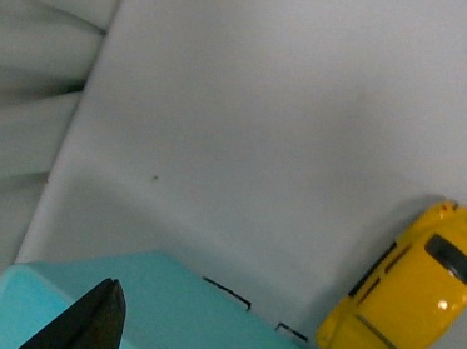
Measured along the approach axis, the fingertips are short of the toy near 413,297 by 9.0 cm.
The end effector points straight at the toy near 413,297 after shifting 5.5 cm right and 9.0 cm down.
